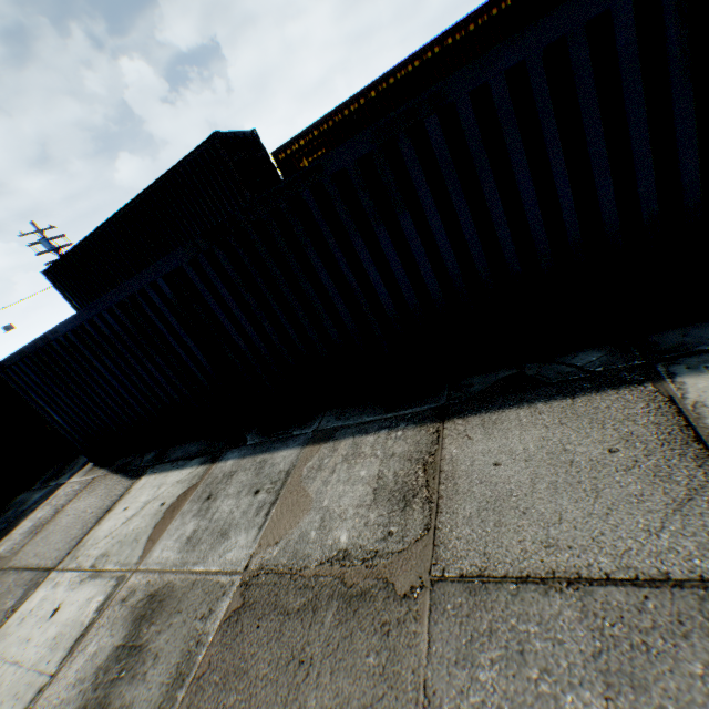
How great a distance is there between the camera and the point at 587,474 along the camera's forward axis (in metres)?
2.74

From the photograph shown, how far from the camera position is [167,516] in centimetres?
509

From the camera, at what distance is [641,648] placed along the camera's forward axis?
6.06 feet

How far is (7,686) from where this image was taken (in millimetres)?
3770

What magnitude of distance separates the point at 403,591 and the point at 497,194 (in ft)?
11.8

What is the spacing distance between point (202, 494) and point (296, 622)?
2.89 m

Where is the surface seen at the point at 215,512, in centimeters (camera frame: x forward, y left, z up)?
(463, 182, -206)

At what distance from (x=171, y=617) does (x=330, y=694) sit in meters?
2.06

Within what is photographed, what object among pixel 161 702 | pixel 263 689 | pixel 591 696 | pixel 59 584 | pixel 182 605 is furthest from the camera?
pixel 59 584

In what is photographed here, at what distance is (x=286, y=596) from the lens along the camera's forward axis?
10.1ft

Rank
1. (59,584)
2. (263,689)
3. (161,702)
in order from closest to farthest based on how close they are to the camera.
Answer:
(263,689)
(161,702)
(59,584)

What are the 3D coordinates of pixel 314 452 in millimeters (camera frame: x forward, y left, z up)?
(4719, 538, -1305)

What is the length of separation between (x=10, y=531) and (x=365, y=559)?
8.93 metres

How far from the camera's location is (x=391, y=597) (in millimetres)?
2662

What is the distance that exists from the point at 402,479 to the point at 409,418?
0.93 m

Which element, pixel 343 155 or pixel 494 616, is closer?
pixel 494 616

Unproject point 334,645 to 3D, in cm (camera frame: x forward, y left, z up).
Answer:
(257, 15, -211)

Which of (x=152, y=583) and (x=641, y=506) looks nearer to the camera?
(x=641, y=506)

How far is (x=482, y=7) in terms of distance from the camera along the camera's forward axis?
45.2 feet

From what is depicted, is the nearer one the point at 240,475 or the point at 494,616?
the point at 494,616

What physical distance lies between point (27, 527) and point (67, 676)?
542cm

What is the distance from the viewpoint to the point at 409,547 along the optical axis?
9.62 feet

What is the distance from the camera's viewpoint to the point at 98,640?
12.1ft
